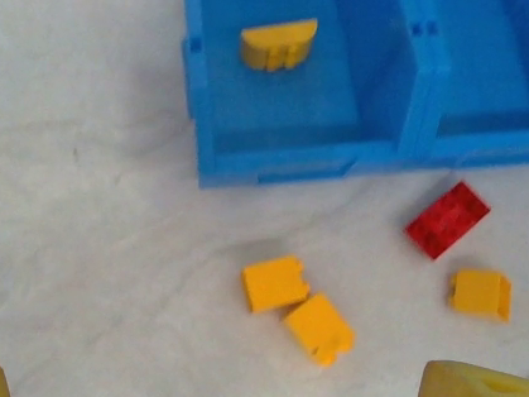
[request] how wide the yellow-orange lego at (323, 333) is? Roughly is fine. Write numbers in words.
[reply] Thirty-three millimetres
[request] Range to the yellow-orange lego at (323, 333)? Roughly is fine. Write numbers in words.
[reply] Three hundred thirty-seven millimetres
[request] What's the distance to the blue bin at (466, 47) from the camera position? Roughly is fine. Write numbers in words.
[reply] Four hundred thirty-seven millimetres
[request] Say how far the yellow-orange lego at (323, 333) is from the blue bin at (466, 47). Roughly is fine. Write numbers in words.
[reply] Two hundred ninety millimetres
